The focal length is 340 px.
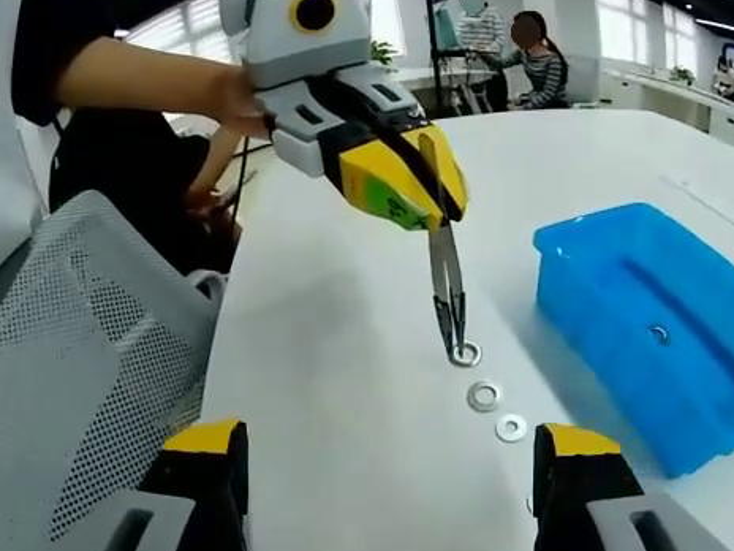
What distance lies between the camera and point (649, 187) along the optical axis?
0.306 metres

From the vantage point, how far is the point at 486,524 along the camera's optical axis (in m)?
0.108

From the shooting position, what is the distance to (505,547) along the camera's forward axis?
0.317ft

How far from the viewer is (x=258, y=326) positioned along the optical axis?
24.3 cm

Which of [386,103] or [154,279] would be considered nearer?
[386,103]

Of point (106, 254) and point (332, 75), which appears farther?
point (106, 254)

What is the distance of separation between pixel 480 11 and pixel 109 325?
2290 mm

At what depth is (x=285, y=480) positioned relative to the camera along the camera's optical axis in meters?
0.143

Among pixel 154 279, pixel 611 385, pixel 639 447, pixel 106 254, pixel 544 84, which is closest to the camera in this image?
pixel 639 447

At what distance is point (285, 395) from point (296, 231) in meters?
0.206

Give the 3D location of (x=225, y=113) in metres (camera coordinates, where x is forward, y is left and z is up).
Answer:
(0.213, 0.108, 0.120)

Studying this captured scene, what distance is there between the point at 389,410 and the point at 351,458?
0.110 feet

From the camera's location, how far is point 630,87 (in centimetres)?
193.3

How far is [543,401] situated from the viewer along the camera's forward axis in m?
0.150

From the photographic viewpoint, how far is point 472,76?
6.040ft

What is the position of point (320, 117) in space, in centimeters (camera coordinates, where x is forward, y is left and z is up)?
(15.1, 2.4, 7.7)

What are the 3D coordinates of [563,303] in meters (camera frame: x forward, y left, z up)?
(0.170, -0.114, -0.016)

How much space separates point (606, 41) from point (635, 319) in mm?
5491

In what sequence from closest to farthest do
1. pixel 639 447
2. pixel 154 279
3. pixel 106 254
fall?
pixel 639 447
pixel 106 254
pixel 154 279

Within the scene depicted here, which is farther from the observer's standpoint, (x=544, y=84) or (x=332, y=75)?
(x=544, y=84)

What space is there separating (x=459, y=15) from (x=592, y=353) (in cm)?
202.1

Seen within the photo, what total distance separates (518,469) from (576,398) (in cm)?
5.3

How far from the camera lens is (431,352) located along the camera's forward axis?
194 mm
